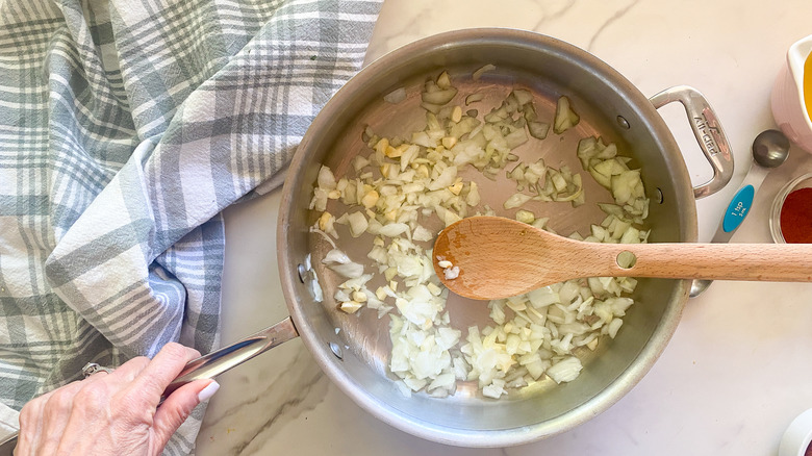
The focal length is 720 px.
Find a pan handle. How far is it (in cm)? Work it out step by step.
Pixel: (234, 354)
Edges: (163, 390), (294, 326)
Size in pixels = √((294 − 163)² + (390 − 326)²) = 146 px
True size ≈ 8.8 cm
Depth = focal length × true size ÷ size in pixels = 720 × 8.8 ÷ 146 = 43.4 cm
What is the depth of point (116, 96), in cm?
51.0
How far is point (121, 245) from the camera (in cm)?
46.0
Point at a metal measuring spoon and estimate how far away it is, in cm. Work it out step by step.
Pixel: (744, 195)
Edges: (692, 297), (778, 130)
Size in pixels = √((778 − 692)² + (297 − 130)²) = 188 px
True size ≈ 12.9 cm
Depth = focal length × true size ÷ size in pixels = 720 × 12.9 ÷ 188 = 49.4 cm
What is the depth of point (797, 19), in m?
0.515
